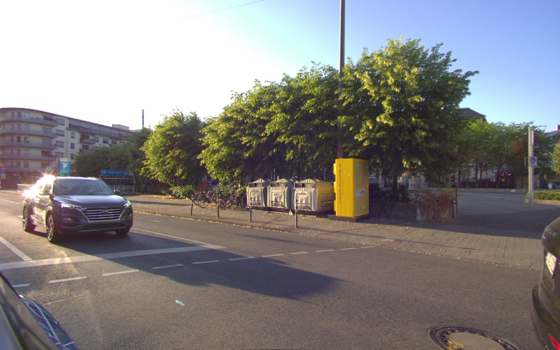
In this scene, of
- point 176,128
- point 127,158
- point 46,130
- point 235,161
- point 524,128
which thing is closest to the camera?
point 235,161

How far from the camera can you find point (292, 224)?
37.5 feet

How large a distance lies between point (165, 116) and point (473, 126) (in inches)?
1010

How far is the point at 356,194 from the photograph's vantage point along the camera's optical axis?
11488 mm

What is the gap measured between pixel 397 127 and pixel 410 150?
1.00 m

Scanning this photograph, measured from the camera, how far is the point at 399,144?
436 inches

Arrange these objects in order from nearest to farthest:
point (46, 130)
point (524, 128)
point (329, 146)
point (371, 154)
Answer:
point (371, 154) → point (329, 146) → point (524, 128) → point (46, 130)

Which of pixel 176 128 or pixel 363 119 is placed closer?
pixel 363 119

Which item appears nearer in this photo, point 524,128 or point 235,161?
point 235,161

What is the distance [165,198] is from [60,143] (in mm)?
64925

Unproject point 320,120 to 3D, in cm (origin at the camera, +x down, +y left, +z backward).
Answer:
(-234, -199, -1308)

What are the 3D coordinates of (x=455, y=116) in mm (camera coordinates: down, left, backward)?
(-2366, -7607, -12297)

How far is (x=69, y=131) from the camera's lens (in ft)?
254

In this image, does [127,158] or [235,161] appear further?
[127,158]

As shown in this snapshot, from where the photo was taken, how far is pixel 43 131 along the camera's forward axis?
233 ft

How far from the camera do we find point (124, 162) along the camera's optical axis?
153ft

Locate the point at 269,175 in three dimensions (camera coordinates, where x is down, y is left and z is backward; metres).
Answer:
(0.08, 0.37, -17.32)

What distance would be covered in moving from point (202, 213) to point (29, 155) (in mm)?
75044

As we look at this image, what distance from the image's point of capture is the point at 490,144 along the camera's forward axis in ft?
35.7

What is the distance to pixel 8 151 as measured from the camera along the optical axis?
67658 mm

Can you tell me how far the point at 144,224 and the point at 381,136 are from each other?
9.44m

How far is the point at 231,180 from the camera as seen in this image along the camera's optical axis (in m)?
18.6

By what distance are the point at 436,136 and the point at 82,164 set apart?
56.2 meters
